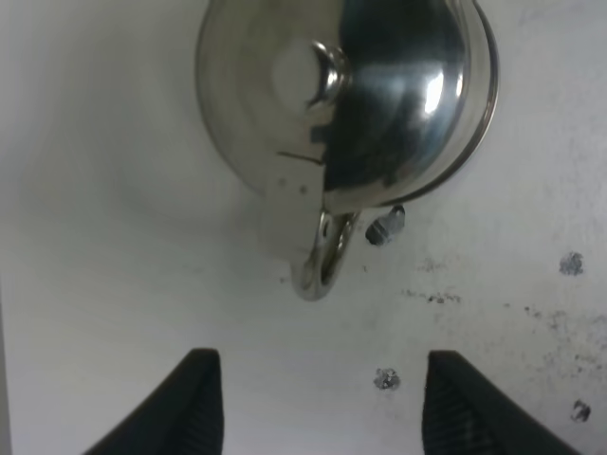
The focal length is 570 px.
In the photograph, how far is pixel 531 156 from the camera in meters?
0.224

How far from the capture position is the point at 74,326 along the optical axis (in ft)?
0.972

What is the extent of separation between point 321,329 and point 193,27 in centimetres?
14.5

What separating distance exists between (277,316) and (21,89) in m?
0.164

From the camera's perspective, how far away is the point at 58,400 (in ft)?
1.009

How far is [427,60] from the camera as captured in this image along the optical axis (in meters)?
0.134

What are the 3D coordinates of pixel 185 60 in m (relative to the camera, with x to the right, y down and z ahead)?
(-0.054, -0.076, 0.255)

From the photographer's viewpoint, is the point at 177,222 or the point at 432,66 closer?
the point at 432,66

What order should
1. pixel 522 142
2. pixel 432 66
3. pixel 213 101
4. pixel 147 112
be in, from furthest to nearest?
pixel 147 112 → pixel 522 142 → pixel 213 101 → pixel 432 66

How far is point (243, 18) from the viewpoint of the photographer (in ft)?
0.471

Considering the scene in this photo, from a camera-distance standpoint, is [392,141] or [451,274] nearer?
[392,141]

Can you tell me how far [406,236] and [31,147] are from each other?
186 millimetres

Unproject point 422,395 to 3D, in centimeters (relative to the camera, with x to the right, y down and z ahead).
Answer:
(5.0, 7.2, 25.4)

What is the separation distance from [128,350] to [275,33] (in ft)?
0.670

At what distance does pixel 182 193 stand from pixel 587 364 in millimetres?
188

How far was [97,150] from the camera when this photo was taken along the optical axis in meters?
0.274

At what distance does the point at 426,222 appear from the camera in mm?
240

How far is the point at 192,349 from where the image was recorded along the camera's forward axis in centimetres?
28.0

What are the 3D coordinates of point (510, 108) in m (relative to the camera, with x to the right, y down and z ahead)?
(0.078, -0.048, 0.223)

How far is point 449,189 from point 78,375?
0.210m

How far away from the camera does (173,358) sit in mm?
285

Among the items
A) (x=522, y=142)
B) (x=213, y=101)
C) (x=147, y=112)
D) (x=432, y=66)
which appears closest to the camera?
(x=432, y=66)

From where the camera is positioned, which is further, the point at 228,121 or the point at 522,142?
the point at 522,142
